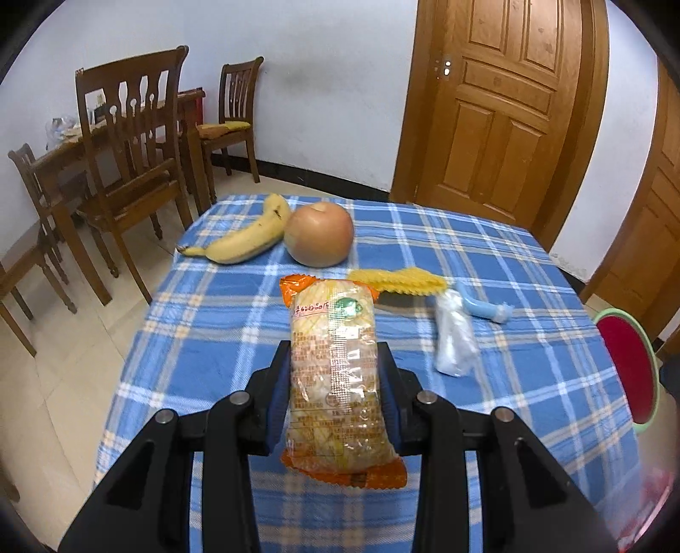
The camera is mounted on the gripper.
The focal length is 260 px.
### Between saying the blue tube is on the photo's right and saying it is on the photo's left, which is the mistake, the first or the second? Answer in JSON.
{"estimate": "the second"}

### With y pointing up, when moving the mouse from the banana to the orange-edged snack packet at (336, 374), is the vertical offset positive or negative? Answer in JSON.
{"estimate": "negative"}

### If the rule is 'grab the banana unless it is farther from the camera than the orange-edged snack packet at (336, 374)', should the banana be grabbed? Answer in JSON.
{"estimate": "no"}

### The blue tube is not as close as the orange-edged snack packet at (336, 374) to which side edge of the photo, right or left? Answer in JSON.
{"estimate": "left"}

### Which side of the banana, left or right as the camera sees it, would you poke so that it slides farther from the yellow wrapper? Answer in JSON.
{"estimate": "right"}

